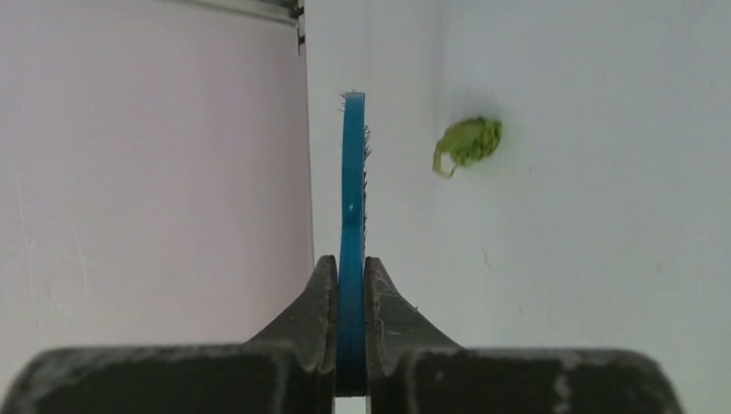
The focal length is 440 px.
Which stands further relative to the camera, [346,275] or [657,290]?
[657,290]

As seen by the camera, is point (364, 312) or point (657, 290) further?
point (657, 290)

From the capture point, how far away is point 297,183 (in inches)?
20.62

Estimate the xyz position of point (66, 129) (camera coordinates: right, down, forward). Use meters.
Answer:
(-0.256, -0.066, 0.366)

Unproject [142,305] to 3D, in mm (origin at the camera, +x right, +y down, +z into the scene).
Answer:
(-219, 97, 420)

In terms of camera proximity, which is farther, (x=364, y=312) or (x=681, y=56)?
(x=681, y=56)

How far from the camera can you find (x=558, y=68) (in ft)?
0.81

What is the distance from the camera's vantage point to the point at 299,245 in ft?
1.75

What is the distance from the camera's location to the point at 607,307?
0.24m

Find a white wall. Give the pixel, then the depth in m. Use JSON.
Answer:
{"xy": [114, 170], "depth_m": 0.394}

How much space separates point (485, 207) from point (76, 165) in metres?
0.34

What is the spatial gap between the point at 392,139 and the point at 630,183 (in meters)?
0.18

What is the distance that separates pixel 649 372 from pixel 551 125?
0.24 m

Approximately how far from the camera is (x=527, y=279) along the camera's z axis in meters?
0.28

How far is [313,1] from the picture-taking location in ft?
1.37

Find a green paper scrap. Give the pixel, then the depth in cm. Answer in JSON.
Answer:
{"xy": [469, 139], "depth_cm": 28.3}

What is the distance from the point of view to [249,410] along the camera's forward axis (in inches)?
1.24

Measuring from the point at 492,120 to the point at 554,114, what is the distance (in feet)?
0.13

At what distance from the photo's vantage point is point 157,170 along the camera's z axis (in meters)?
0.42

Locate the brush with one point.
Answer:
(353,180)
